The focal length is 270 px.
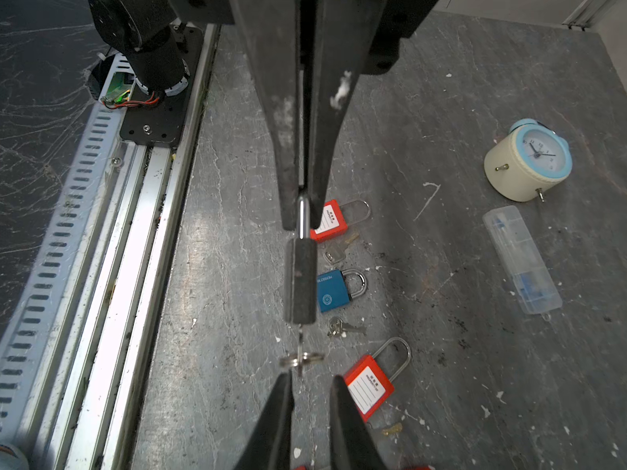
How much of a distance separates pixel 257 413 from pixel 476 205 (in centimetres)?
36.1

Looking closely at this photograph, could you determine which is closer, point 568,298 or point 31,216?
point 31,216

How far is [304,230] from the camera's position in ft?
0.33

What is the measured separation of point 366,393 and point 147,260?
0.890 feet

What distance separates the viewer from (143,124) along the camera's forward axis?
1.123ft

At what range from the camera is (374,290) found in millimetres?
316

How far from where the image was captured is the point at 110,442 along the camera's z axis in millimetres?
246

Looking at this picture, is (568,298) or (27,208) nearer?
(27,208)

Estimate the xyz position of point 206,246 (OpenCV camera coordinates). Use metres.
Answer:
(-0.125, 0.013, 0.312)

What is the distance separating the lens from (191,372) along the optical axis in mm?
271

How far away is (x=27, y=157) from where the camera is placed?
1.049 feet

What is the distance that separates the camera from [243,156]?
0.35 meters

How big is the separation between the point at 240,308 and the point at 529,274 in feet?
1.12

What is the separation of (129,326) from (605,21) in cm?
94.5

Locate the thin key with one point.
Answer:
(301, 343)

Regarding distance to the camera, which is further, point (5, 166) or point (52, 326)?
point (5, 166)

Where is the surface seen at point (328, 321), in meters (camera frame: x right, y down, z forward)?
(0.016, 0.090, 0.300)

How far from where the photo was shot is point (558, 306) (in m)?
0.32
